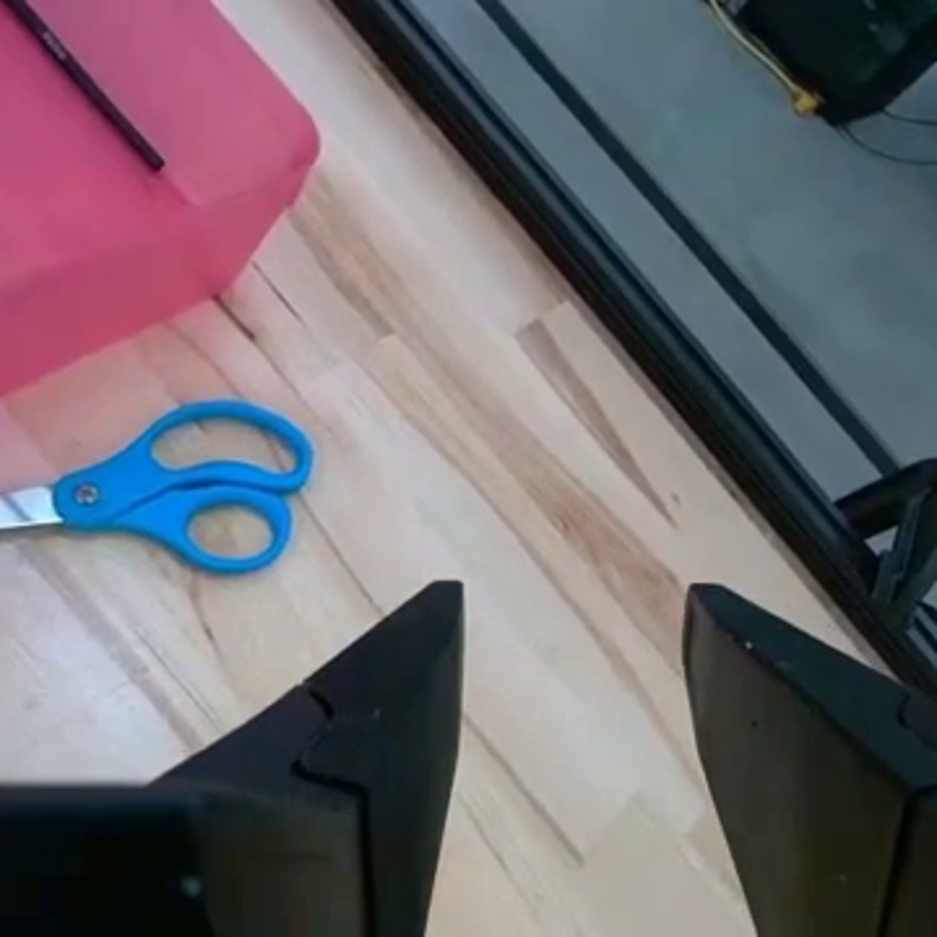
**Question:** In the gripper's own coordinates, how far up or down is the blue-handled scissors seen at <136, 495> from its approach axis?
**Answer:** Down 0.039 m.

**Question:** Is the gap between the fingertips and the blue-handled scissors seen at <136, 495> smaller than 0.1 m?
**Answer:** No.

